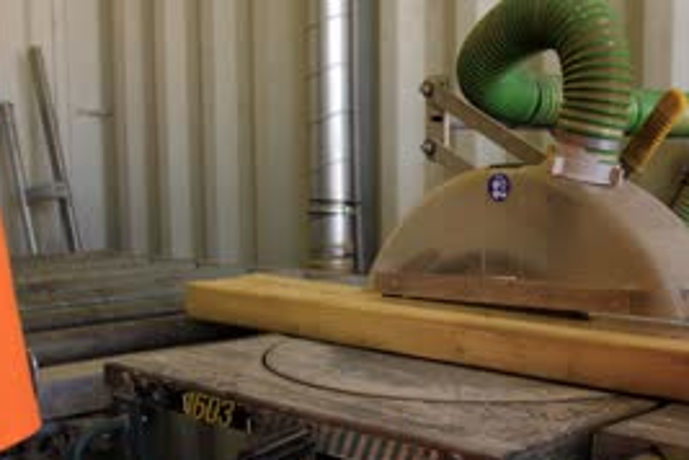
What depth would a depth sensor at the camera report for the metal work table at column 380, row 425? 2.01 m
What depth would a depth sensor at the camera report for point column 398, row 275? 2.65 m
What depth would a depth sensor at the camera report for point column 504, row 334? 2.32 m
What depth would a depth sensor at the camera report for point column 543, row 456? 1.93 m
